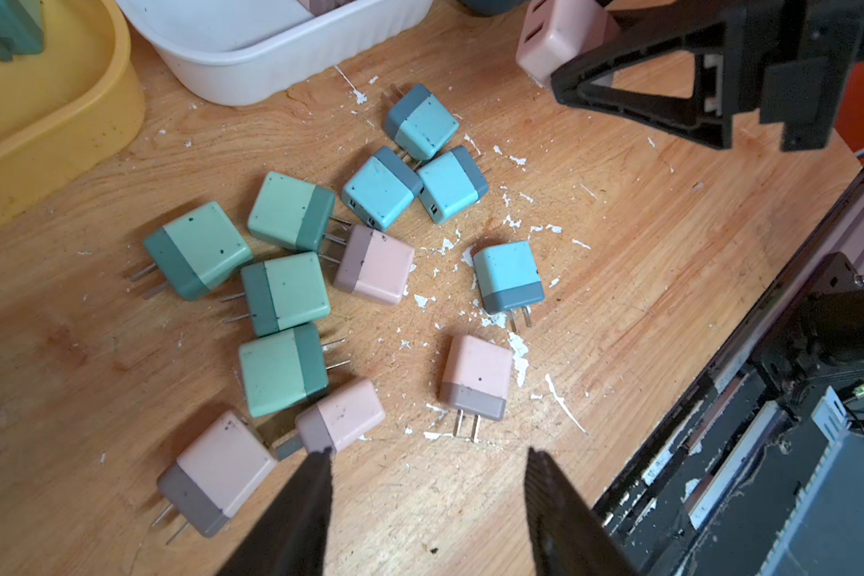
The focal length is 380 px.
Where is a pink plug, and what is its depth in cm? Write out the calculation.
Pixel: (341, 416)
Opposite edges: (326, 399), (354, 440)
Apparent size = sqrt((354 - 326)^2 + (440 - 399)^2) = 50 px
True size: about 2.7 cm
Distance = focal length * true size / apparent size = 380 * 2.7 / 50 = 20.5 cm
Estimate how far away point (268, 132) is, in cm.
28.4
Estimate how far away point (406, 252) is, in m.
0.263
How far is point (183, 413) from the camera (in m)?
0.226
